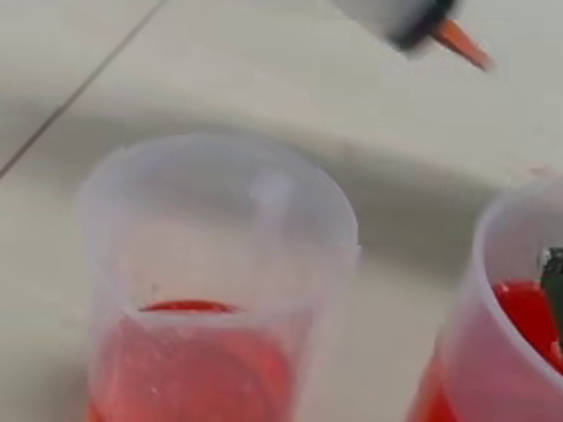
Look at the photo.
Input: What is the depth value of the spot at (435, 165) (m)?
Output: 0.40 meters
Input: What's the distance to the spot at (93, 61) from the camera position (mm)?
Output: 433 millimeters
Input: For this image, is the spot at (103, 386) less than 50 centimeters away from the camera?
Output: yes
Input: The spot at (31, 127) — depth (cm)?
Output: 37 centimeters
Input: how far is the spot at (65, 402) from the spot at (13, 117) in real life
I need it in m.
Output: 0.18 meters
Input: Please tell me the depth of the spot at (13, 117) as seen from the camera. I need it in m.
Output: 0.38 meters
